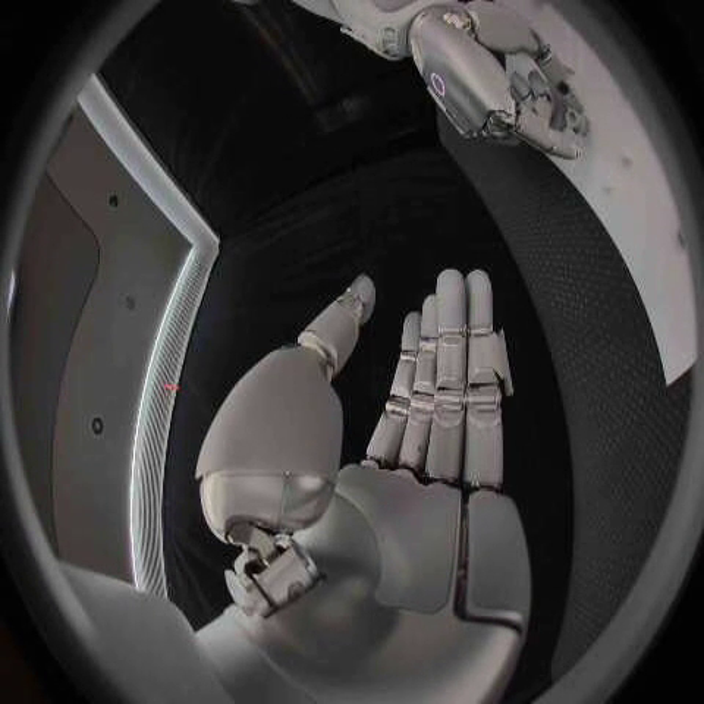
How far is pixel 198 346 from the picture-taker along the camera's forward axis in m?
0.937

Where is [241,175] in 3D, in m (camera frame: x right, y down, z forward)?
(-0.750, -0.937, 0.993)

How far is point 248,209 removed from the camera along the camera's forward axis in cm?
121.2

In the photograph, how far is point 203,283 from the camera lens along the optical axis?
1.142 meters

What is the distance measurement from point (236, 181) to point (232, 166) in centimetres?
9.9

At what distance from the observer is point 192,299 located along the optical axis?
1.044 m

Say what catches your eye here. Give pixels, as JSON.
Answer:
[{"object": "white task board", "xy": [653, 176]}, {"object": "black counter", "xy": [587, 368]}]

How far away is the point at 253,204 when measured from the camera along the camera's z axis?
1.193m

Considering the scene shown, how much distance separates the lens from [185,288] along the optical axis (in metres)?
1.002

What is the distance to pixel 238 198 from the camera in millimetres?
1124

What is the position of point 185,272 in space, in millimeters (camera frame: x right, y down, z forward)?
(-1133, -433, 1010)

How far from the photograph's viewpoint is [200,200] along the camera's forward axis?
40.80 inches
